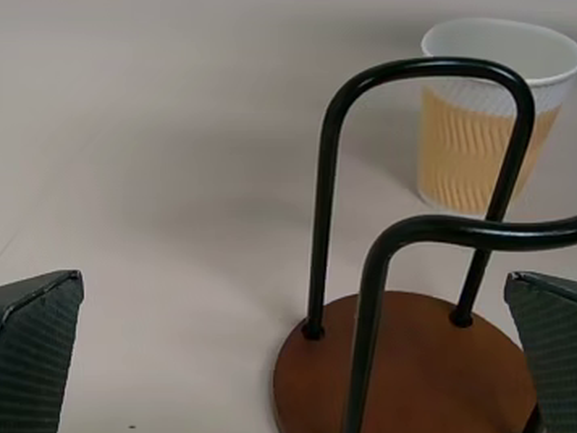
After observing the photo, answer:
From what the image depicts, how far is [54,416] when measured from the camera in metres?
0.087

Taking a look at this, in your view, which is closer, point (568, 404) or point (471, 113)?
point (568, 404)

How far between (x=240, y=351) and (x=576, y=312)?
0.191 m

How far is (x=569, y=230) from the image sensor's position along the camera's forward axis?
0.467ft

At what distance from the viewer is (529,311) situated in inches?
4.07

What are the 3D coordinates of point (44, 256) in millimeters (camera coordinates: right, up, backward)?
(-123, -20, -309)

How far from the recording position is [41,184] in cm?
35.7

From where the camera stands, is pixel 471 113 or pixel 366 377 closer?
pixel 366 377

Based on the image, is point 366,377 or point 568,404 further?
point 366,377

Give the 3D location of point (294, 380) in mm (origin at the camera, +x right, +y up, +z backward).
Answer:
(2, -63, -243)

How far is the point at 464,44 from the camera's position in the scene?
1.107 ft

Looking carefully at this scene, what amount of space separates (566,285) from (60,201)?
300 millimetres

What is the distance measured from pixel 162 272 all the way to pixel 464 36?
195mm

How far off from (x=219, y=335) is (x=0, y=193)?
170 mm

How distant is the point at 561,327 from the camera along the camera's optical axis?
0.093 m

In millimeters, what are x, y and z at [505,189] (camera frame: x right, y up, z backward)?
(72, 9, -219)

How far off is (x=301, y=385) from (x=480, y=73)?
0.128m

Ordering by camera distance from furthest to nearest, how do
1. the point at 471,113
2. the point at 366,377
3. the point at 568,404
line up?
the point at 471,113
the point at 366,377
the point at 568,404

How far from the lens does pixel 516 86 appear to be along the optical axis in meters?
0.198

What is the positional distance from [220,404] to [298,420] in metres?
0.033

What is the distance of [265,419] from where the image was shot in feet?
0.786

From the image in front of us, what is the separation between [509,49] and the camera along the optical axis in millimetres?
338

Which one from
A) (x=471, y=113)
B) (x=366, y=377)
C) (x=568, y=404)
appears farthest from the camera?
(x=471, y=113)
